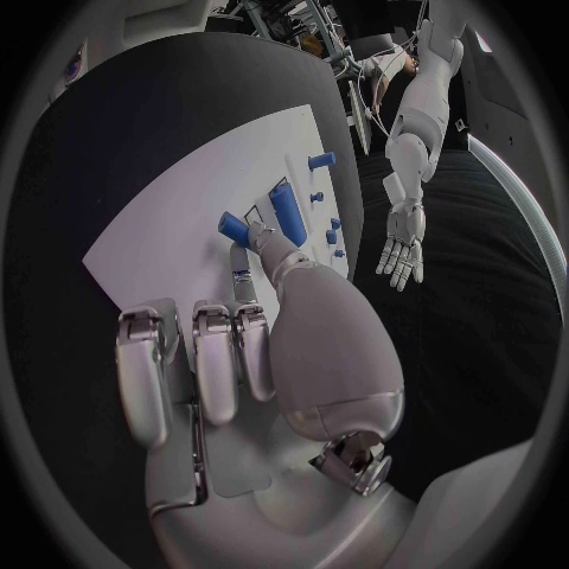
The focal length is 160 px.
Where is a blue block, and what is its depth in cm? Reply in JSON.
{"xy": [285, 210], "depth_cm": 16.8}
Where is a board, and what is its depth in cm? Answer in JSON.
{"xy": [154, 249], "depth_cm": 9.8}
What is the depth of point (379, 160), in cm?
153.2
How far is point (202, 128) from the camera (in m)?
0.113
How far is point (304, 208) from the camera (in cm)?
24.0
